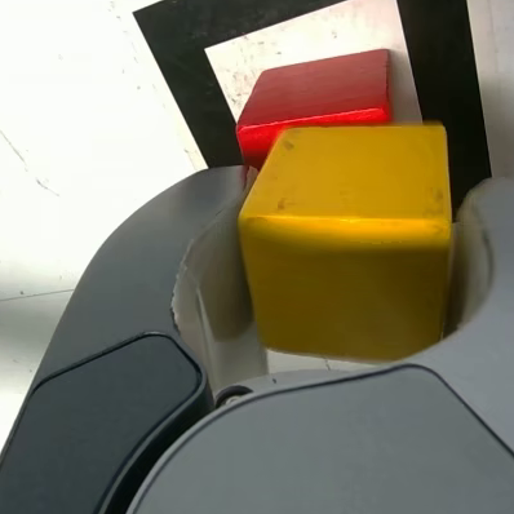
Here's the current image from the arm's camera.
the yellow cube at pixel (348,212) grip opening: 1.5 in
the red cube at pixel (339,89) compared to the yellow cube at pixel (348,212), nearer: the yellow cube
